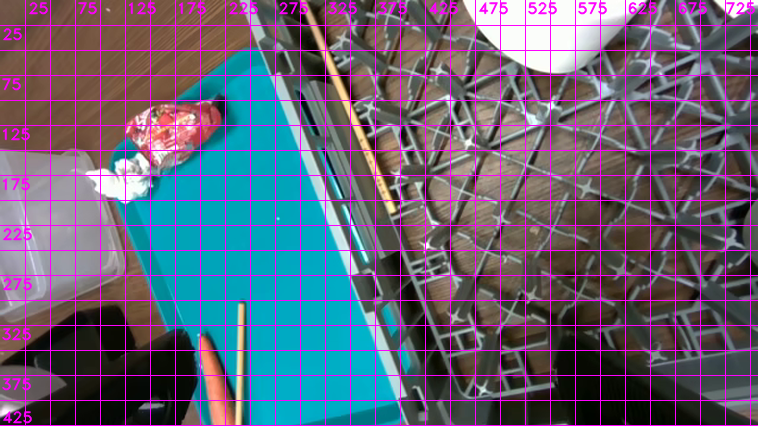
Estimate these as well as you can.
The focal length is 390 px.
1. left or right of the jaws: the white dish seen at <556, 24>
Right.
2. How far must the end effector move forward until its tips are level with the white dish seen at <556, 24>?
17.0 cm in the pointing direction.
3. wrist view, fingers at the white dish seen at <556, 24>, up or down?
Move the hand up.
